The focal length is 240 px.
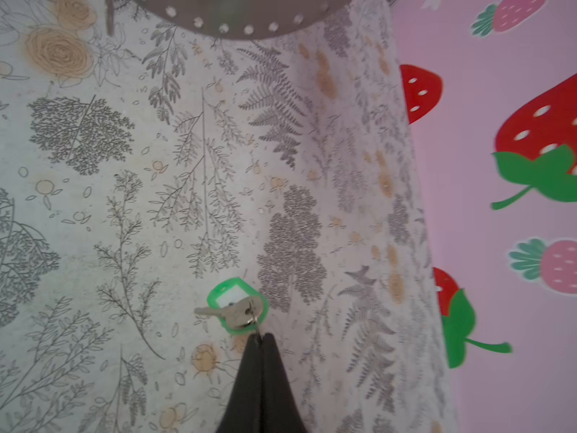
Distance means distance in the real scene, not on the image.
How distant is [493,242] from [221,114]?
0.45m

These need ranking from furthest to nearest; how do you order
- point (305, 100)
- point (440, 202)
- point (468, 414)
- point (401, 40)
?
1. point (401, 40)
2. point (440, 202)
3. point (468, 414)
4. point (305, 100)

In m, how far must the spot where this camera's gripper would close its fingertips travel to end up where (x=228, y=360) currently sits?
0.12

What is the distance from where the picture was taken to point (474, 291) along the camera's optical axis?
42.6cm

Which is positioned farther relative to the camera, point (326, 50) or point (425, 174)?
point (425, 174)

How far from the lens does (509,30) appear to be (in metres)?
0.46

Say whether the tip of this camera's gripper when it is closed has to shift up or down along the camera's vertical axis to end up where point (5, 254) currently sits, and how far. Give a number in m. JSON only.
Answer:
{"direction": "up", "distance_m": 0.028}

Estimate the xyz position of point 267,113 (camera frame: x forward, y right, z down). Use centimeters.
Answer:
(27.8, -2.6, -11.2)

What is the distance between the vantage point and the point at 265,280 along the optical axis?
22.9cm

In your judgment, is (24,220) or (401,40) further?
(401,40)

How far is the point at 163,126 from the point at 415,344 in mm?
401

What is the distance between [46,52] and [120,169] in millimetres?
93

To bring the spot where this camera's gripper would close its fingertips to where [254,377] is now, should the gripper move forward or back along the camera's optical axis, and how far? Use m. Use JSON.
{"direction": "back", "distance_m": 0.023}

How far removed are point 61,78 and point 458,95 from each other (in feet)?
1.99

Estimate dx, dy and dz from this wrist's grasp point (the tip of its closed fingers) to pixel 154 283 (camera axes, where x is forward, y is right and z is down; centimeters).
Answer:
(7.4, -8.7, -0.2)

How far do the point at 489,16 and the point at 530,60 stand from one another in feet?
0.41

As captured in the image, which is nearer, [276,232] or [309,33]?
[276,232]

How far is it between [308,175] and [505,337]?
36.6 cm

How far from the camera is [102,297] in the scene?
147 millimetres

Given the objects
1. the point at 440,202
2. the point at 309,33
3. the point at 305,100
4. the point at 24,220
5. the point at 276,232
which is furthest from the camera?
the point at 440,202

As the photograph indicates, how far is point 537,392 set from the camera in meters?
0.36

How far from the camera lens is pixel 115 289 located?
0.502 ft

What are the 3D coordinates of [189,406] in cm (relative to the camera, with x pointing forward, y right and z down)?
(16.7, -7.1, 12.6)

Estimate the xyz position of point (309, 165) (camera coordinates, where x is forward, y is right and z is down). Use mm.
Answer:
(303, 24, -60)

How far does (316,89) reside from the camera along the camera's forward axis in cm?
35.0

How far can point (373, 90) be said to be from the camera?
459 millimetres

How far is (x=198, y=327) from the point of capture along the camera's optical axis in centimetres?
18.2
